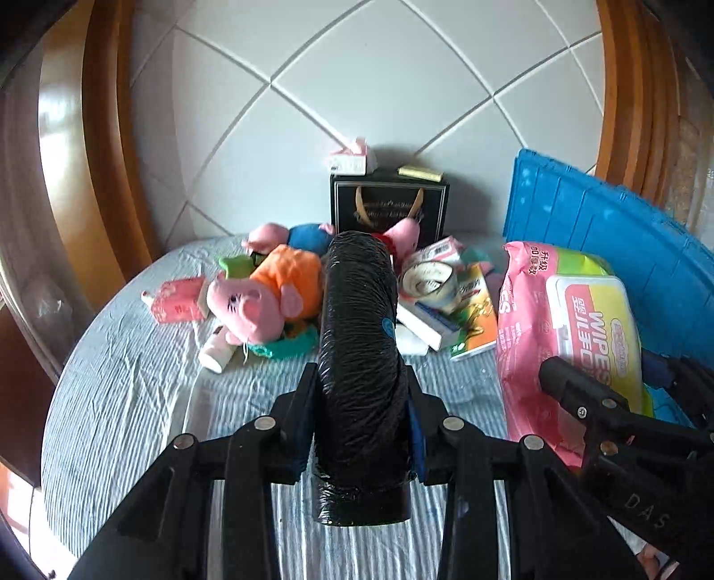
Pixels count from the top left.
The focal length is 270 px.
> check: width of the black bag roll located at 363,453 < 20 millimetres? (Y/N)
N
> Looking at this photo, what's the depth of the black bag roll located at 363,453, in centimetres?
Roughly 8.4 centimetres from the viewpoint.
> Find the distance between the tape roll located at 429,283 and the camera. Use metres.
I'd say 0.418 metres.
